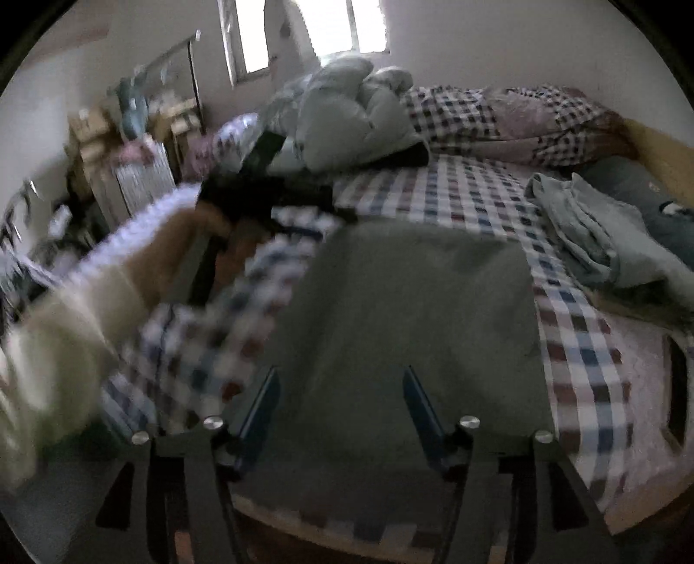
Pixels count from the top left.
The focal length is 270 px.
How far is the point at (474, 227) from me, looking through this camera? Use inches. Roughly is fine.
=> ~16 inches
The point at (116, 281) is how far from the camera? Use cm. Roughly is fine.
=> ~18 centimetres
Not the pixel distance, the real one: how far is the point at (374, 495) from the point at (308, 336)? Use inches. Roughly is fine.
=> ~6 inches
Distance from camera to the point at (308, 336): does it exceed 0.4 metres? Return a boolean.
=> false
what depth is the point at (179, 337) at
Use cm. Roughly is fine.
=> ~27 centimetres
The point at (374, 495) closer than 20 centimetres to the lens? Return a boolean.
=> true
